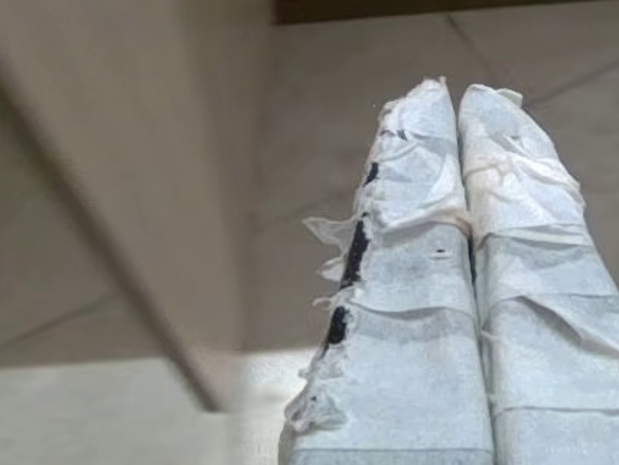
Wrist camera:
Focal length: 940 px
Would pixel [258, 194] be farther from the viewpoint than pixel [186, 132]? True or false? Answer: True
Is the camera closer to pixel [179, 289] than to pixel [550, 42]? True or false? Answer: True
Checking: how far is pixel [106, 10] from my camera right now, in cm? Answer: Around 44.9 cm
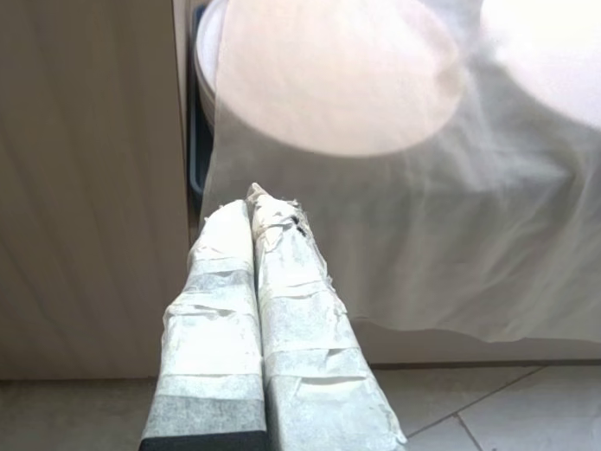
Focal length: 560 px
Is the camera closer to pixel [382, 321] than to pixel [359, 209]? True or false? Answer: False
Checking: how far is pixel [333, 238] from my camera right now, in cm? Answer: Around 51.6 cm
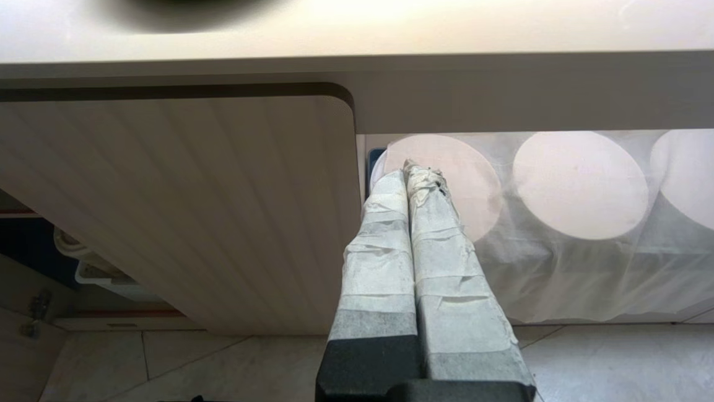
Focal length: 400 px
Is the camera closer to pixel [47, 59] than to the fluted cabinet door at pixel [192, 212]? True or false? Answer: True
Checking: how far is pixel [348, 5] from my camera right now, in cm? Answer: Around 31.9 cm
